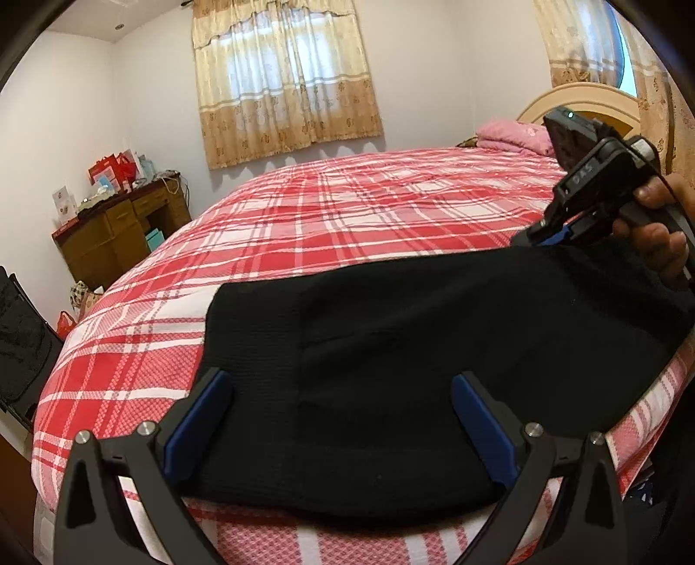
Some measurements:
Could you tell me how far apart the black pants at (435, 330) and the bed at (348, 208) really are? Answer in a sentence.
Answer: A straight line from the black pants at (435, 330) to the bed at (348, 208) would be 27.7 centimetres long.
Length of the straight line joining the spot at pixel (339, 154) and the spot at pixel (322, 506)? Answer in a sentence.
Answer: In the real scene, the spot at pixel (339, 154) and the spot at pixel (322, 506) are separated by 237.0 centimetres, point to point.
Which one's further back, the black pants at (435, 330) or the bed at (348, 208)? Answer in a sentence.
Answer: When the black pants at (435, 330) and the bed at (348, 208) are compared by camera distance, the farther is the bed.
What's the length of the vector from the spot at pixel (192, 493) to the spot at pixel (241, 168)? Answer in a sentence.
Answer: The direct distance between the spot at pixel (192, 493) and the spot at pixel (241, 168) works out to 238.8 centimetres.
